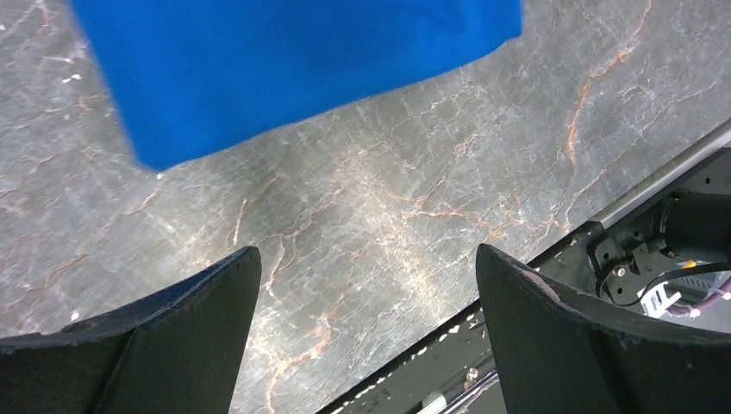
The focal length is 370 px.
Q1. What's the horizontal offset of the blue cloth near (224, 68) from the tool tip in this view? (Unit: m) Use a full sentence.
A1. The horizontal offset in the image from the tool tip to the blue cloth near (224, 68) is 0.093 m left.

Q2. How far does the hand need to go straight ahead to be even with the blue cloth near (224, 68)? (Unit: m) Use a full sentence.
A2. Along where the gripper points, the separation between its tips and the blue cloth near (224, 68) is 0.144 m.

